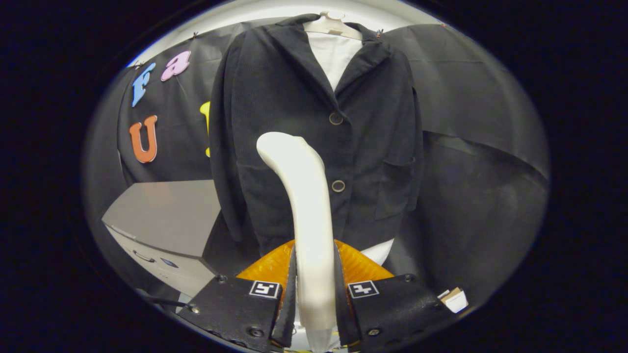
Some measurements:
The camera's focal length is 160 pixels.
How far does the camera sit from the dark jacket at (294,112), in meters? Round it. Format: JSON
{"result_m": 0.20}
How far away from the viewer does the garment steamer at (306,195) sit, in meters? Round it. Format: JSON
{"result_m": 0.12}
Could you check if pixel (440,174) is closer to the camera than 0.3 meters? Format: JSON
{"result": false}
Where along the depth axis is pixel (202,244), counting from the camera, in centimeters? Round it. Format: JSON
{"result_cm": 18}
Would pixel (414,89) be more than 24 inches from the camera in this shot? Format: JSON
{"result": false}
